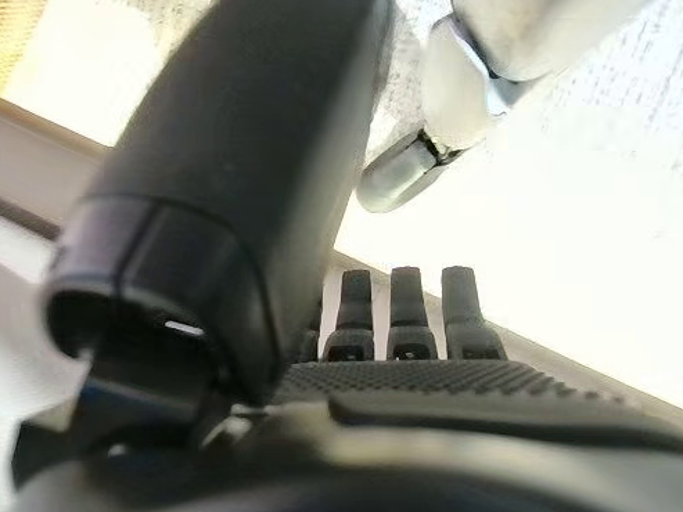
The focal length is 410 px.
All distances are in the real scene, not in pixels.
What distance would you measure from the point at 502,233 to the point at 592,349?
225 millimetres

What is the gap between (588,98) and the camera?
1.762 ft

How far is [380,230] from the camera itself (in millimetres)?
613

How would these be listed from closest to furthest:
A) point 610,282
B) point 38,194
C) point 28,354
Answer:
point 28,354
point 38,194
point 610,282

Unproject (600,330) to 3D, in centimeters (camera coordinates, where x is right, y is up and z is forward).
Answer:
(37.6, -10.8, 60.9)

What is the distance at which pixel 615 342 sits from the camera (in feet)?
2.006

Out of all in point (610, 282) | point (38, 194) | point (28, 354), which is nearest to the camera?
point (28, 354)

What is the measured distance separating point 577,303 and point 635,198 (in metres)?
0.160

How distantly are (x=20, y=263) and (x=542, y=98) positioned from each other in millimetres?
592

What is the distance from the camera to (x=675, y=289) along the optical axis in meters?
0.583

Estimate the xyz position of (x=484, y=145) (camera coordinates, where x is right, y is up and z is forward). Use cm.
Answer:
(19.1, 14.8, 56.4)

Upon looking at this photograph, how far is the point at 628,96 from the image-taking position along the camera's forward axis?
53.1 centimetres

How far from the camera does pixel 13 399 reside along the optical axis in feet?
0.825

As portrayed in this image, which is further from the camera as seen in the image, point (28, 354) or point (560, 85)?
point (560, 85)

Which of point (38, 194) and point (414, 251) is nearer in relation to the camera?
point (38, 194)

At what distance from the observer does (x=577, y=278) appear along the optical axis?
592mm

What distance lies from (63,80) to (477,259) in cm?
70.4

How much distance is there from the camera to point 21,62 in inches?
22.91

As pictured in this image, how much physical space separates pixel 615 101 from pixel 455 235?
0.258 metres

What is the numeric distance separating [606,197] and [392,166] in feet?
0.951

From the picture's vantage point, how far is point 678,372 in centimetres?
61.5

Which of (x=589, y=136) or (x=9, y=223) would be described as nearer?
(x=9, y=223)

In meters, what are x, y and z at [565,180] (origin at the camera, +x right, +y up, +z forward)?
(0.300, 0.101, 0.561)
